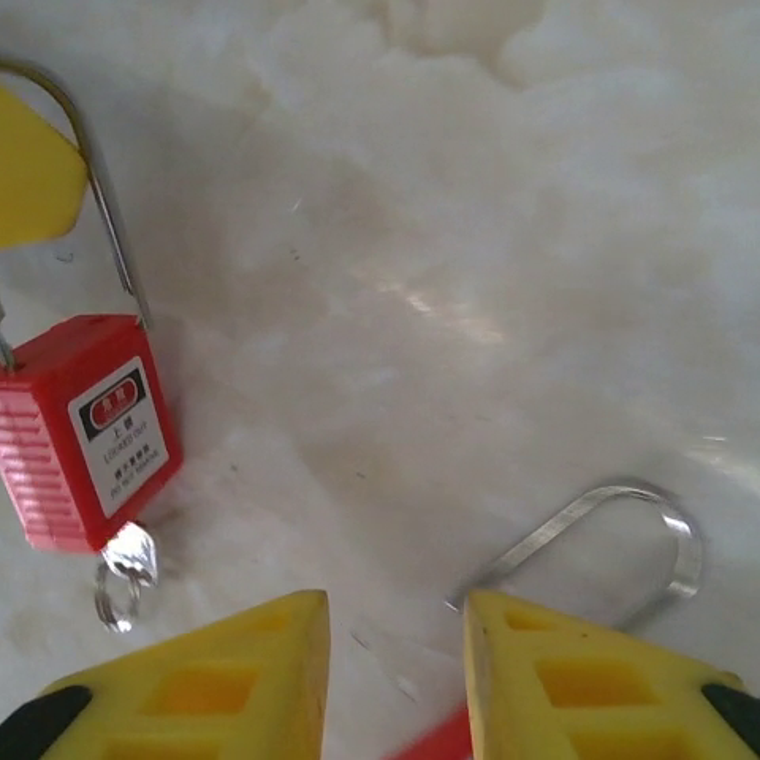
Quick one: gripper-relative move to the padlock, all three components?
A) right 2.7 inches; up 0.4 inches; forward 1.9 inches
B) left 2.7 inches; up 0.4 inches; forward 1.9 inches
B
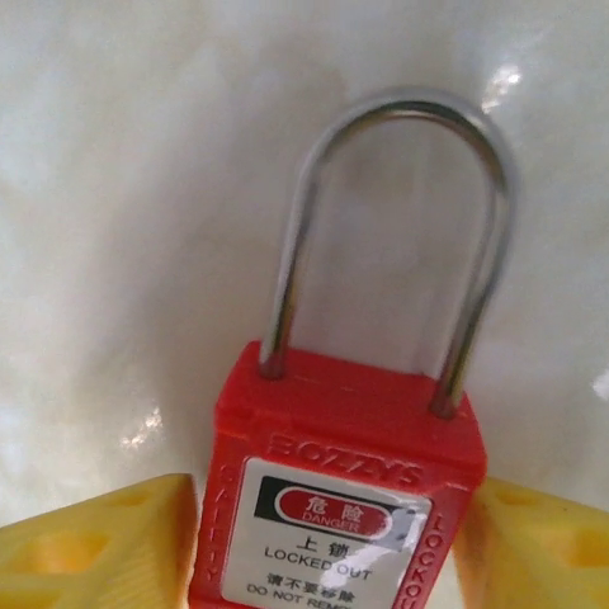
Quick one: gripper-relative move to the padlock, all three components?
Right 0.1 inches; up 0.8 inches; back 0.6 inches
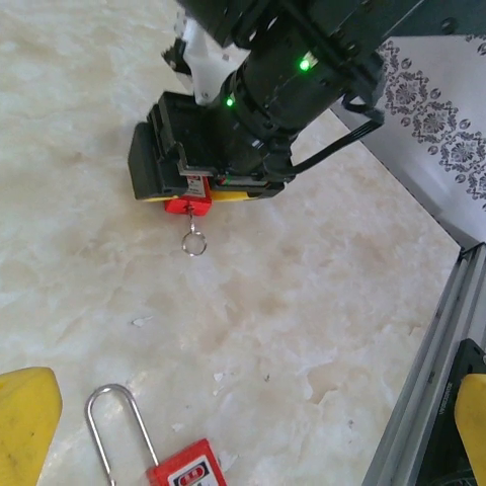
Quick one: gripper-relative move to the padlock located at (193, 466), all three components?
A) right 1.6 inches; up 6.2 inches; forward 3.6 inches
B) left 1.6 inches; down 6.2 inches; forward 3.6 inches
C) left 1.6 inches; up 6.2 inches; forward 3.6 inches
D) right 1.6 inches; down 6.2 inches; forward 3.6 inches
B
